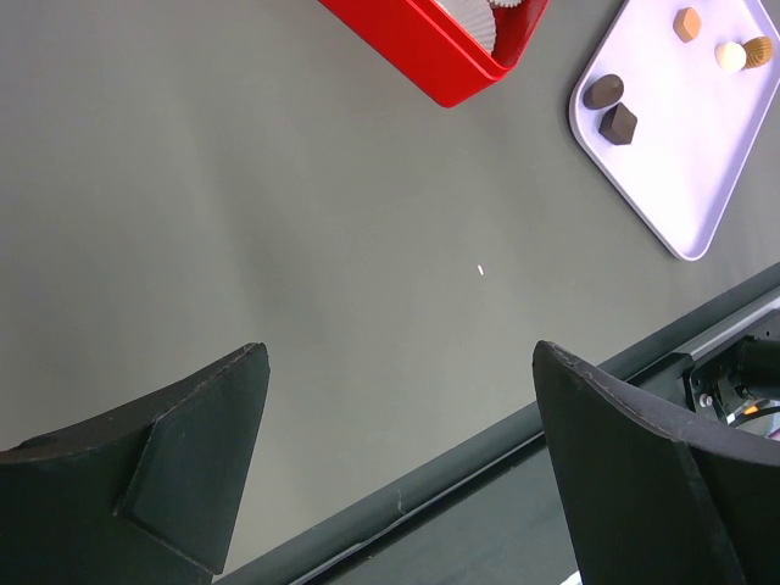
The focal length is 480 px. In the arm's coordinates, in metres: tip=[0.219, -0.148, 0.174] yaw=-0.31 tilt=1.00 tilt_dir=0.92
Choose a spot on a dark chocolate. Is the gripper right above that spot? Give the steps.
Dark chocolate: at (618, 122)
Going straight down, the gripper lands at: (280, 335)
Gap right in the picture ≈ 0.278 m
Gap up in the picture ≈ 0.176 m
Picture right, in the arm's axes = (cos(yaw), sin(yaw)) = (cos(-0.31), sin(-0.31)) = (0.952, -0.305)
Picture up, in the arm's axes = (-sin(yaw), cos(yaw)) = (0.305, 0.952)
Move = gap right · picture right + gap up · picture up = 0.278 · (0.952, -0.305) + 0.176 · (0.305, 0.952) = (0.318, 0.083) m
New position = tip + move = (0.219, -0.148) + (0.318, 0.083) = (0.537, -0.065) m
Distance to move = √(0.318² + 0.083²) = 0.329 m
Lined up (within 0.02 m)? 0.329 ≥ 0.02, so no
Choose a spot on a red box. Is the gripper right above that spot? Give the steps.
Red box: at (416, 35)
Going straight down, the gripper lands at: (280, 335)
Gap right in the picture ≈ 0.069 m
Gap up in the picture ≈ 0.183 m
Picture right, in the arm's axes = (cos(yaw), sin(yaw)) = (cos(-0.31), sin(-0.31)) = (0.952, -0.305)
Picture up, in the arm's axes = (-sin(yaw), cos(yaw)) = (0.305, 0.952)
Move = gap right · picture right + gap up · picture up = 0.069 · (0.952, -0.305) + 0.183 · (0.305, 0.952) = (0.122, 0.153) m
New position = tip + move = (0.219, -0.148) + (0.122, 0.153) = (0.341, 0.005) m
Distance to move = √(0.122² + 0.153²) = 0.196 m
Lined up (within 0.02 m)? 0.196 ≥ 0.02, so no
